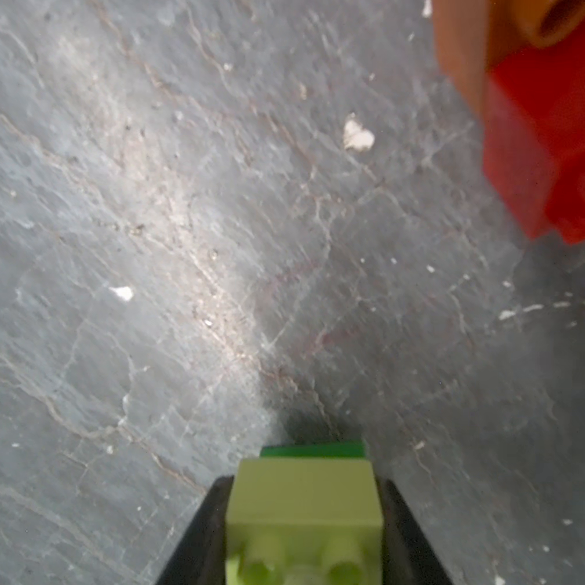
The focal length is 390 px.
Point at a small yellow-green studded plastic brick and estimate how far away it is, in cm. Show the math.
Location: (305, 506)
Opposite edges: (226, 539), (381, 539)
Apparent size = 381 - 226 = 155 px
Physical size ≈ 3.1 cm
Depth = focal length · physical size / apparent size = 390 · 3.1 / 155 = 7.8 cm
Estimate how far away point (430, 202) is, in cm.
9.3
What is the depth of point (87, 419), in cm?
11.9
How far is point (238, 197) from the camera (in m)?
0.096
